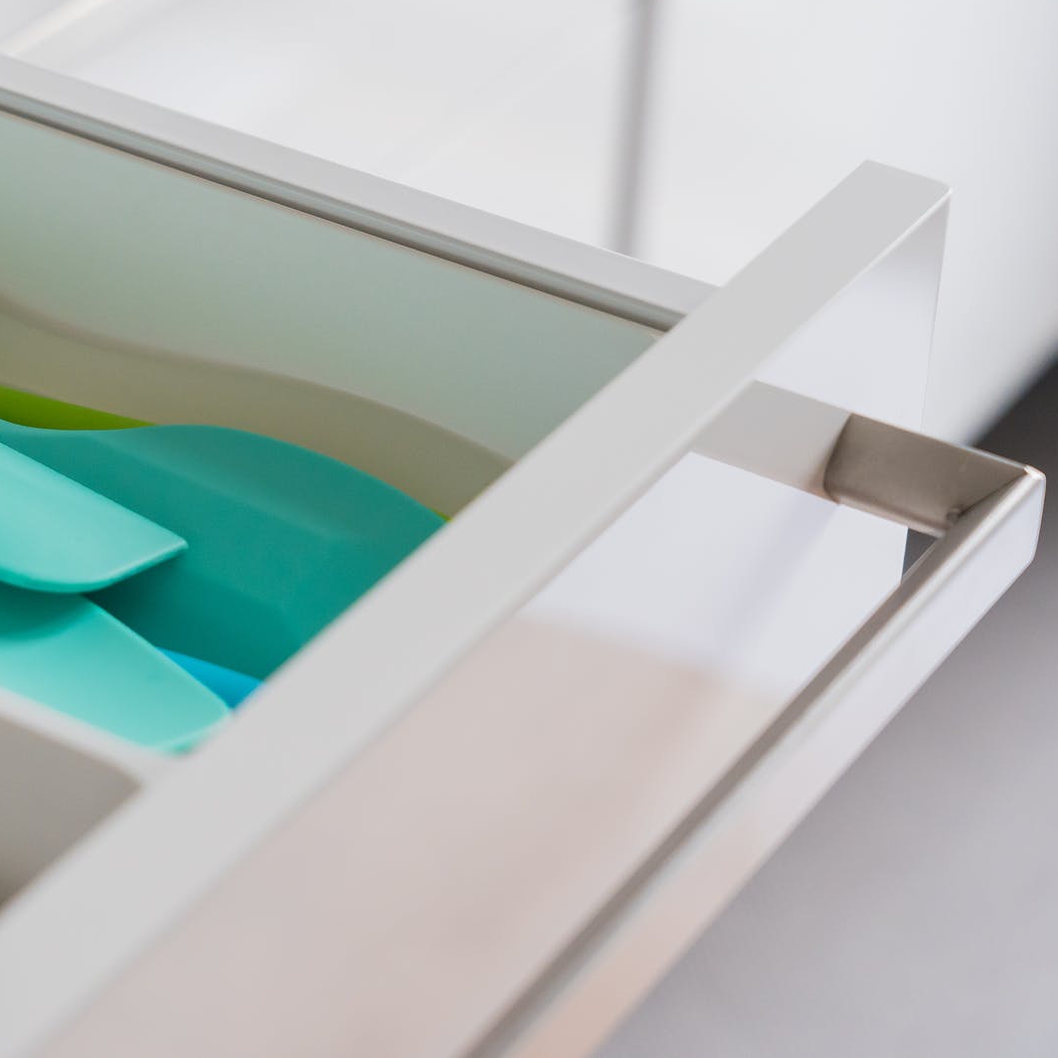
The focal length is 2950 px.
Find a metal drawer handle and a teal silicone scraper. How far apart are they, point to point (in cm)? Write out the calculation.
Metal drawer handle: pixel (930, 508), depth ≈ 58.6 cm
Teal silicone scraper: pixel (173, 476), depth ≈ 64.4 cm
Gap in the image plane ≈ 15.1 cm
Depth gap = 64.4 - 58.6 = 5.8 cm
Straight-line distance = √(gap in the image plane² + depth gap²) = √(15.1² + 5.8²) = 16.2 cm
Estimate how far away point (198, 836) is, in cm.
45.4
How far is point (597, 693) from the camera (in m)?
0.532
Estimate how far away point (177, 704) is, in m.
0.577
